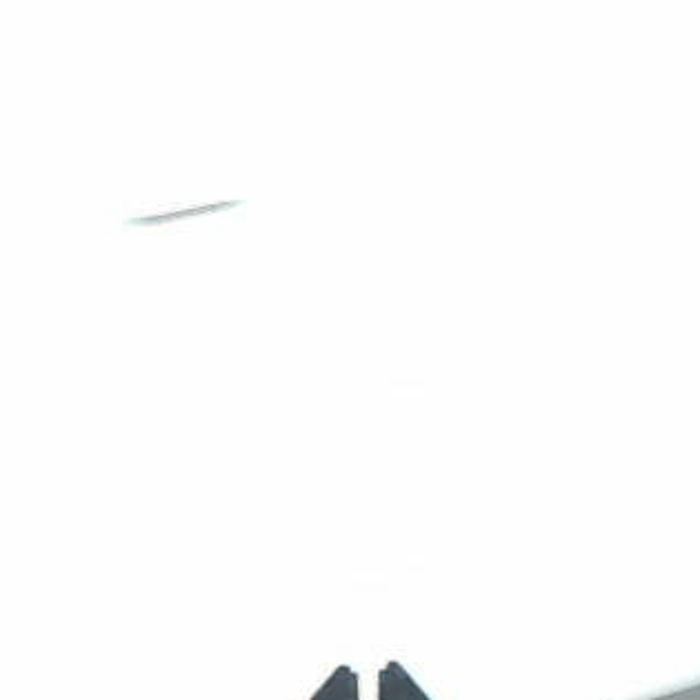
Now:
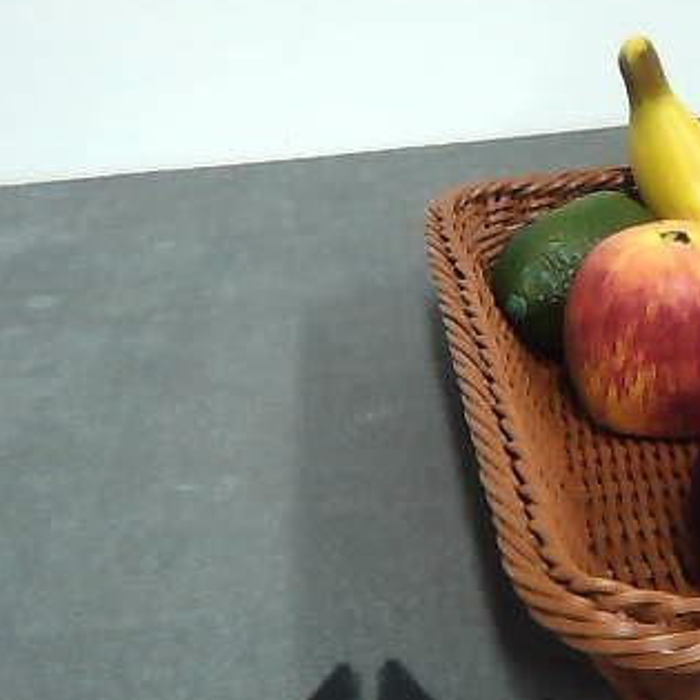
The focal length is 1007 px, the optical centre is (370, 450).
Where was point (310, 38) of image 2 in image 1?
out of view
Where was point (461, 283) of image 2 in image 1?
out of view
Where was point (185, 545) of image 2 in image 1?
out of view
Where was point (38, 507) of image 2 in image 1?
out of view
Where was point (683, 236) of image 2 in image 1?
out of view
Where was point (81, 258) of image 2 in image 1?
out of view
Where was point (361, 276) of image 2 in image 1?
out of view
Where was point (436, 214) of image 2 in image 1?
out of view
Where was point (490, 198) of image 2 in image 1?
out of view
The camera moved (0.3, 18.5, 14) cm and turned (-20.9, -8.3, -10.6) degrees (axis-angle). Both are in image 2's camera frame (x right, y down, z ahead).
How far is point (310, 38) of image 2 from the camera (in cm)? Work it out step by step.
Match in image 1: out of view, so can't triangulate
Depth ≈ 65.3 cm
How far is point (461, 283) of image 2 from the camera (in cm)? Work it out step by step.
Match in image 1: out of view, so can't triangulate
Depth ≈ 36.2 cm
